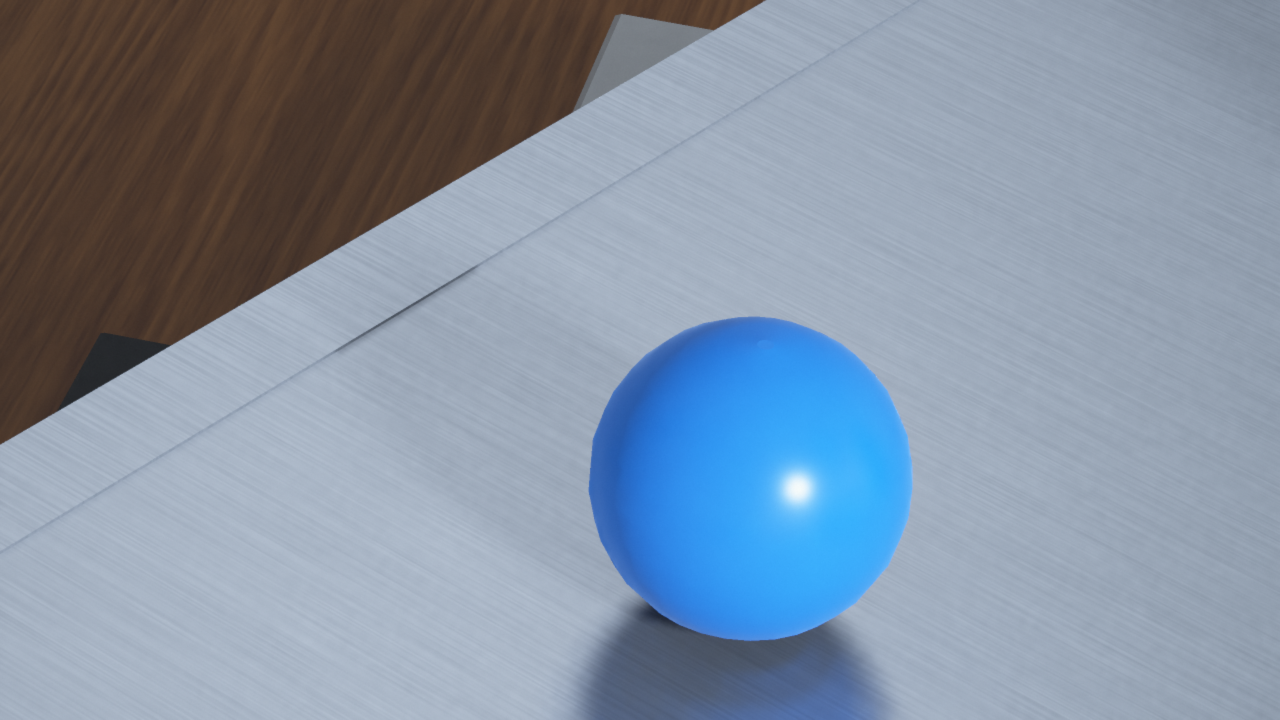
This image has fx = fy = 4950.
The ball near (750, 478) — depth?
a: 11 inches
b: 25 inches
Answer: b: 25 inches
Out of the surface at (208, 308) and the surface at (1032, 313), which is closer in?
a: the surface at (208, 308)
b: the surface at (1032, 313)
Answer: b: the surface at (1032, 313)
depth of the surface at (490, 670)
a: 26 inches
b: 13 inches
Answer: a: 26 inches
